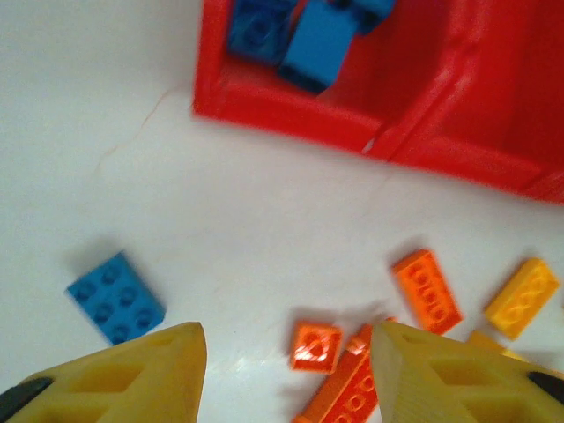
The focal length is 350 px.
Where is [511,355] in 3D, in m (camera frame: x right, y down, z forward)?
(0.180, 0.114, 0.270)

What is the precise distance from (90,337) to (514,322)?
1.015ft

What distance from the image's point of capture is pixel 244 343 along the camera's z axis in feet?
0.775

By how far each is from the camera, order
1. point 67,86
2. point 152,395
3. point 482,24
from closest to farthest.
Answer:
1. point 152,395
2. point 482,24
3. point 67,86

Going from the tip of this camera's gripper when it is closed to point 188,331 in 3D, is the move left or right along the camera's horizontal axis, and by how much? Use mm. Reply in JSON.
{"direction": "left", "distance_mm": 24}

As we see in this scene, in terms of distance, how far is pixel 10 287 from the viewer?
0.656 ft

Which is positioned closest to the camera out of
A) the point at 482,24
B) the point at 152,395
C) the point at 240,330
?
the point at 152,395

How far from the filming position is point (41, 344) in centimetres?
20.7

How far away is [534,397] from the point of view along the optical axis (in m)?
0.056

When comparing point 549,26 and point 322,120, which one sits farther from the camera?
point 549,26

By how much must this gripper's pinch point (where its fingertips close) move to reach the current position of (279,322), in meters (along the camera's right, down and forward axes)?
(-0.003, 0.042, 0.147)

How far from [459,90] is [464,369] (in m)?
0.146

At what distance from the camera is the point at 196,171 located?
0.717 feet

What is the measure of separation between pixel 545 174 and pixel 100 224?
0.285 m

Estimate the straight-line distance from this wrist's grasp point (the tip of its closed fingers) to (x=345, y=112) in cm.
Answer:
13.6

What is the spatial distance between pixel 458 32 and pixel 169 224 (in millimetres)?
189

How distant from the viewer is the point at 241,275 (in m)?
0.232

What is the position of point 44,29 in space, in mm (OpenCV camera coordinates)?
(-133, -102, 192)

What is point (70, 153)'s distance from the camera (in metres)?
0.201

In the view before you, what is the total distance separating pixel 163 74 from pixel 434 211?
211 millimetres

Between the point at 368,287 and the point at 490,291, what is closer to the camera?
the point at 368,287

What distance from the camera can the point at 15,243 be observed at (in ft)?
0.651

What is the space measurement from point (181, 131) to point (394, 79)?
132mm

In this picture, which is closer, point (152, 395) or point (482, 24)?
point (152, 395)

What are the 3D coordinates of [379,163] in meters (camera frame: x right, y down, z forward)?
(0.069, -0.034, 0.247)

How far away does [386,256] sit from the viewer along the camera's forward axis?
0.839 feet

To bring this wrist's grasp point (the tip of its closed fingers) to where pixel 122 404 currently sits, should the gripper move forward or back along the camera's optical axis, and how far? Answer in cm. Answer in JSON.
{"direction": "back", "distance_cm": 3.8}
